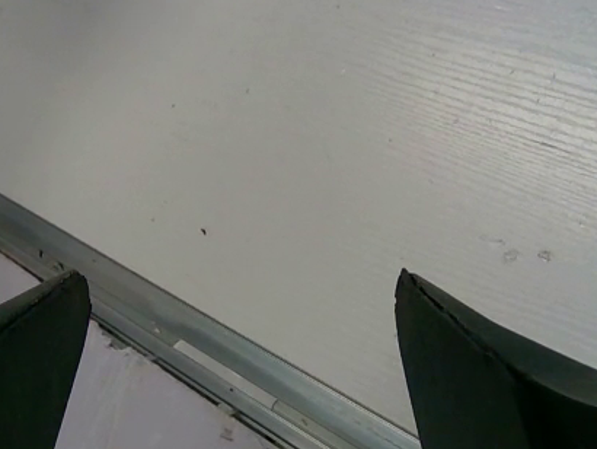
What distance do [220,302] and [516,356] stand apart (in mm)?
260

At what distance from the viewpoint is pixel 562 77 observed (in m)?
0.275

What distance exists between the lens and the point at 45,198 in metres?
0.407

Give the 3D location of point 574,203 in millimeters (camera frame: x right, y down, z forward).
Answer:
(127, -10, 268)

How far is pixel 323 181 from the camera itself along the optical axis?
320 mm

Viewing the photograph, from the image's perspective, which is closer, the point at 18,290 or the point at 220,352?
the point at 220,352

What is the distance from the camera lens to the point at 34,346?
110mm

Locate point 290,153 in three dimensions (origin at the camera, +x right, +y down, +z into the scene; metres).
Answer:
(-0.005, -0.041, 0.330)

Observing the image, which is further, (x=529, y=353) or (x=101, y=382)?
(x=101, y=382)

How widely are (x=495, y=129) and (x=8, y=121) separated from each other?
1.174ft

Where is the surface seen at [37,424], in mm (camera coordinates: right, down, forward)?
(-53, 41, 113)

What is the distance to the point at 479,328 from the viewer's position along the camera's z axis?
4.20 inches

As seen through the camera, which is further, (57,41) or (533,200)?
(57,41)

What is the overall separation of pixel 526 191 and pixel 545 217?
1.5 centimetres

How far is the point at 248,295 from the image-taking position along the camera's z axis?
33.2 centimetres

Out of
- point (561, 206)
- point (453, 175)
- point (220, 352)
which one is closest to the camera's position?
point (561, 206)

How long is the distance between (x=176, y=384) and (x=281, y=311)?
80 mm

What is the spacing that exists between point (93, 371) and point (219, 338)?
95mm

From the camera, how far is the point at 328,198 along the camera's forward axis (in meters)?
0.317

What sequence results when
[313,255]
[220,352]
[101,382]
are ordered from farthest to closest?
[101,382] > [220,352] > [313,255]

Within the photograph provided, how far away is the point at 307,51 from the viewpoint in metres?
0.331

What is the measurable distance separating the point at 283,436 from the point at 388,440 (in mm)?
60

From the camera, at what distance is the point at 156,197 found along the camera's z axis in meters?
0.366
